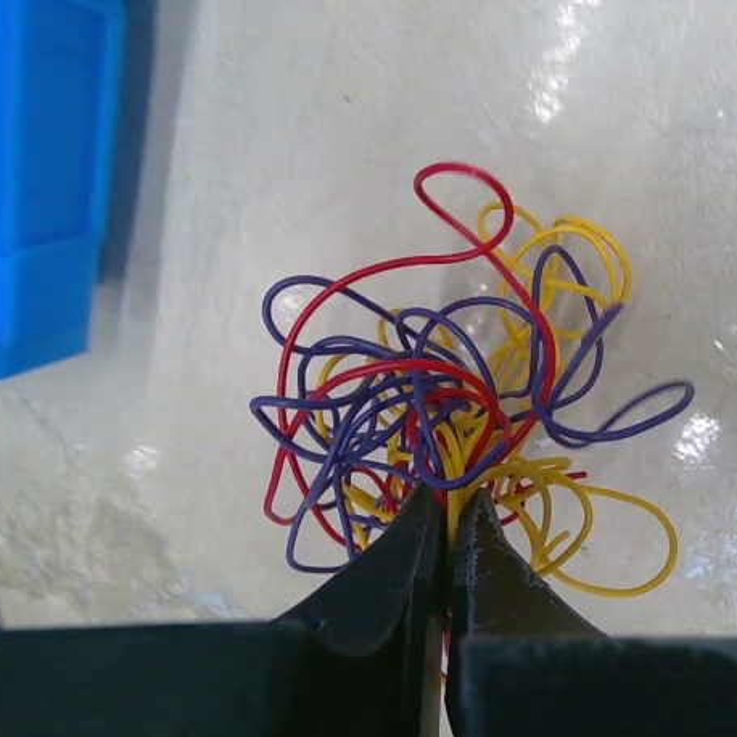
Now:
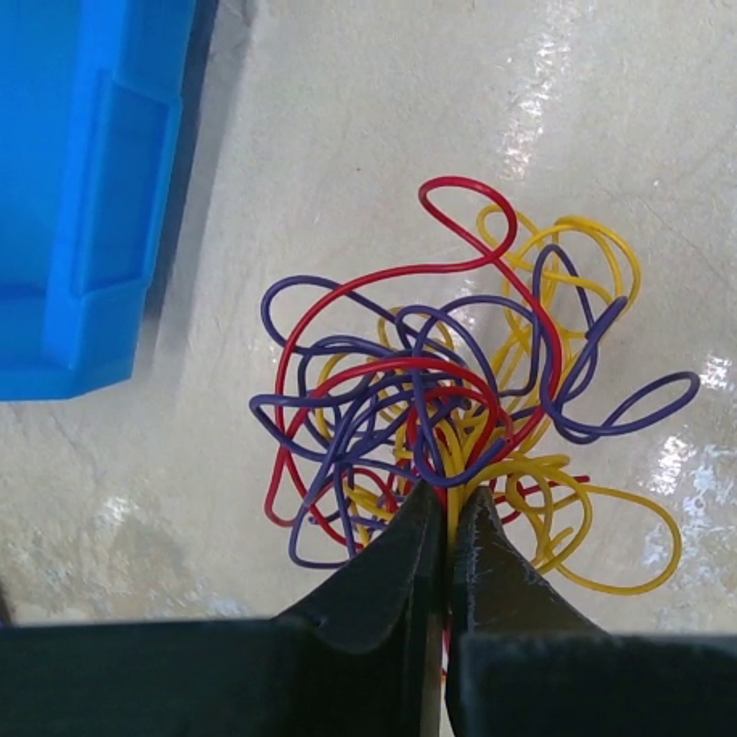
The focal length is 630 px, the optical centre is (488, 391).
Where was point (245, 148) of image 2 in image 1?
[211, 74]
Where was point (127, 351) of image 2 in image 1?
[80, 320]
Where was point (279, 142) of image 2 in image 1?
[251, 65]
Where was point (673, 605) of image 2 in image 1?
[718, 625]
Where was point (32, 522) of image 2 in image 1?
[5, 503]
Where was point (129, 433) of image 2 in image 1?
[99, 411]
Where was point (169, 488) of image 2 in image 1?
[146, 472]
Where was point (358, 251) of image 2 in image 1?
[348, 202]
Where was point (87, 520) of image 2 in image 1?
[61, 504]
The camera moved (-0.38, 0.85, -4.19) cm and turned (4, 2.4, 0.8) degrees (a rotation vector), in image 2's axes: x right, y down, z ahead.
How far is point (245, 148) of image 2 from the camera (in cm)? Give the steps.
In image 1: (211, 74)
Lens distortion: small
Corrected for the turn = (211, 74) rotated by (-4, -2.4, -0.8) degrees = (184, 126)
Disparity in x = 184 − 245 = -61 px
Pixels from centre = 184 − 488 = -304 px
Depth = (focal length × move right − pixels from centre × move ahead) ÷ disparity = (630 × (-0.38) − (-304) × (-4.19)) ÷ (-61) = (-239.4 − 1273.76) ÷ (-61) = -1513.16 ÷ (-61) = 24.8 cm
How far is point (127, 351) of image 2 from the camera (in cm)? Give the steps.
In image 1: (80, 320)
Lens distortion: small
Corrected for the turn = (80, 320) rotated by (-4, -2.4, -0.8) degrees = (43, 369)
Disparity in x = 43 − 127 = -84 px
Pixels from centre = 43 − 488 = -445 px
Depth = (focal length × move right − pixels from centre × move ahead) ÷ disparity = (630 × (-0.38) − (-445) × (-4.19)) ÷ (-84) = (-239.4 − 1864.55) ÷ (-84) = -2103.95 ÷ (-84) = 25.0 cm
